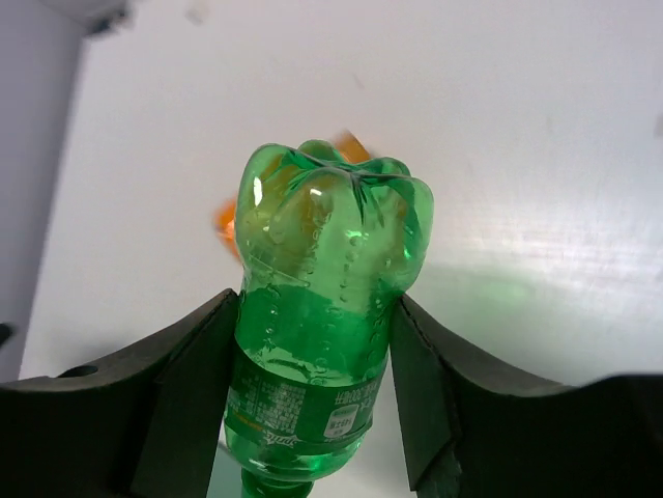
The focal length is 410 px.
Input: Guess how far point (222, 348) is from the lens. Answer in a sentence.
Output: The depth is 12.2 cm.
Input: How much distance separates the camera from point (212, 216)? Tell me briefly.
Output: About 40.9 cm.
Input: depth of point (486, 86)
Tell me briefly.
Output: Close to 27.7 cm.
